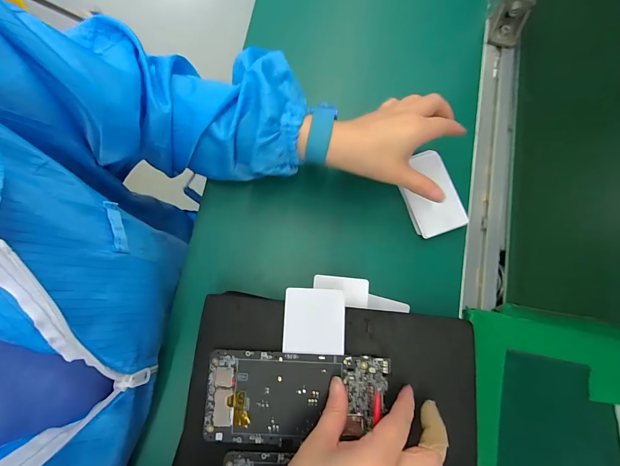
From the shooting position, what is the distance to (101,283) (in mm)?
222

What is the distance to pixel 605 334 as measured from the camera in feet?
1.166

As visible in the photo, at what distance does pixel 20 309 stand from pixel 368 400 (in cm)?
25.1

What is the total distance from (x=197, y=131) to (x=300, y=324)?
0.647 feet

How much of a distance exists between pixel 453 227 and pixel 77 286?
34.4 cm

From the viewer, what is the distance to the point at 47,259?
0.195 metres

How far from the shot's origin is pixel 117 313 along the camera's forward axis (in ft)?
0.757

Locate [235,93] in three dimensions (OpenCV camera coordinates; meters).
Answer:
(-0.066, -0.123, 0.295)

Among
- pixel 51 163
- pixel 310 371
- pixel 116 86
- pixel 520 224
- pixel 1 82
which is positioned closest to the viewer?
pixel 1 82

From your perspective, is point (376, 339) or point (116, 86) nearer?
point (116, 86)

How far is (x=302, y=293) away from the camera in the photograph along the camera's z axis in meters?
0.307

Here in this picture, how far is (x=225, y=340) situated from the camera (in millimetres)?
299

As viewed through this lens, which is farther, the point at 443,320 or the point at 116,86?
the point at 443,320

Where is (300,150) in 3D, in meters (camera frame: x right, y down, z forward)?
(-0.009, -0.078, 0.316)

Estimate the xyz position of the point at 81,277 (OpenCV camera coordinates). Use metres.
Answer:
(-0.145, 0.028, 0.211)

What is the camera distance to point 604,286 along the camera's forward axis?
653mm

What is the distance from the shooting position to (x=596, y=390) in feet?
1.119

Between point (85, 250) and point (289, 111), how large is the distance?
194mm

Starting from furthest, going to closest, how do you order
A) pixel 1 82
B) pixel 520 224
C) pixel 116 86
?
pixel 520 224, pixel 116 86, pixel 1 82

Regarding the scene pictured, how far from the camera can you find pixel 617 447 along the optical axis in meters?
0.333

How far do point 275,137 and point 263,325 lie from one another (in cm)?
17.1

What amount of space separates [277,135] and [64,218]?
171 mm

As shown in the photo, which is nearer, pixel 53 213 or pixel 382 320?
pixel 53 213
